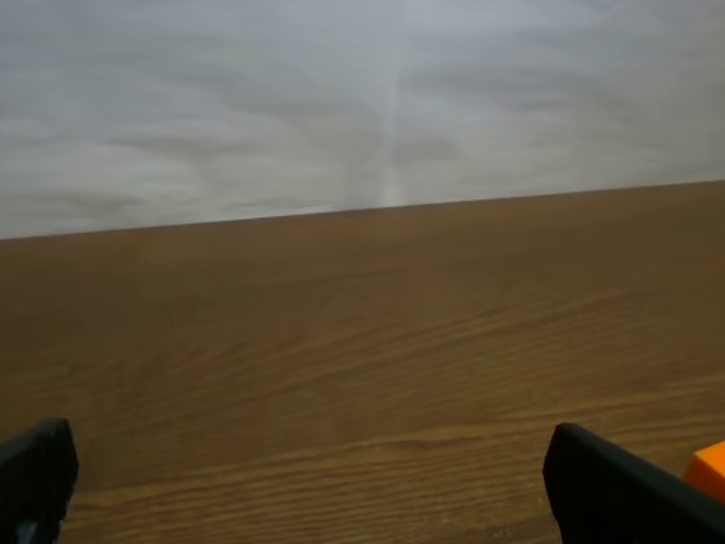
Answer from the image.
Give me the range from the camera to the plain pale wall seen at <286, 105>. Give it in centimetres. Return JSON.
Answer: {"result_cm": 58.4}
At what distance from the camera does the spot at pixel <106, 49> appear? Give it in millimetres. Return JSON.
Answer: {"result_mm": 490}
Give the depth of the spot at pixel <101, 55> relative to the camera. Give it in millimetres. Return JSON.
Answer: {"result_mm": 492}
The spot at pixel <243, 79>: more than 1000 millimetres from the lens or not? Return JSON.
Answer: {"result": false}
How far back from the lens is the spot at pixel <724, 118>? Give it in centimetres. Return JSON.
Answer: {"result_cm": 80.0}
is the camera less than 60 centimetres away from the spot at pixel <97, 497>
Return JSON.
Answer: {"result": true}
